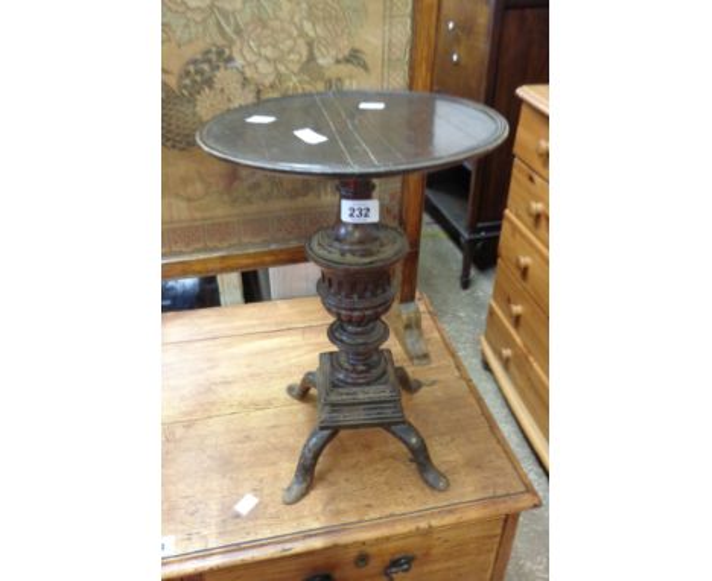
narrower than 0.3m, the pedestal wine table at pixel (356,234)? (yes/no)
no
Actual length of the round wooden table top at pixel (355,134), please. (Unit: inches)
around 14.3in
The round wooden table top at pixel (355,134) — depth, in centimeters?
It's 102.9cm away.
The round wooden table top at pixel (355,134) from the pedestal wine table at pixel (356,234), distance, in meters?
approx 0.119m
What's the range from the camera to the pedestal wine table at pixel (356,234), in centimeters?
I'd say 105.8cm.
